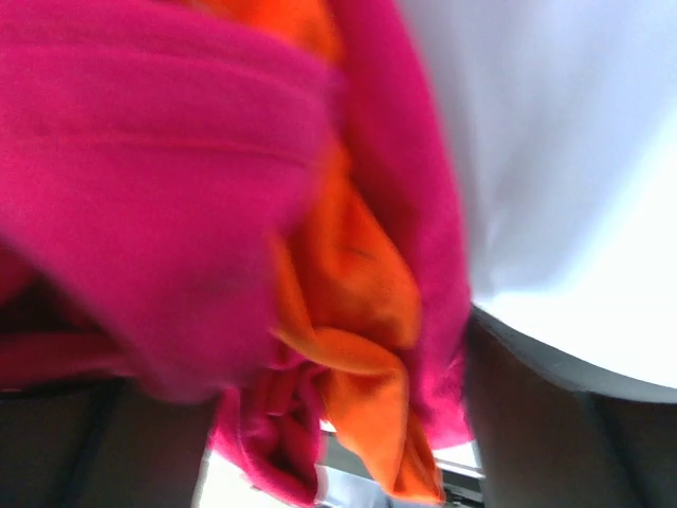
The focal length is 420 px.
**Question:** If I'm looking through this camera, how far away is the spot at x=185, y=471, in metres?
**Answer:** Approximately 0.105 m

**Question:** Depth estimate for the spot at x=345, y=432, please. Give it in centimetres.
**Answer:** Approximately 12.3 cm

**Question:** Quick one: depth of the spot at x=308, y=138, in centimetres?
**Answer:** Approximately 8.6 cm

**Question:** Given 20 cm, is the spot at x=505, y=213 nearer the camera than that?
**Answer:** Yes

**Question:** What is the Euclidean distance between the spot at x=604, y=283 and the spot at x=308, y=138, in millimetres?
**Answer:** Approximately 97 mm

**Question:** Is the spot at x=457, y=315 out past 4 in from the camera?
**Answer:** Yes

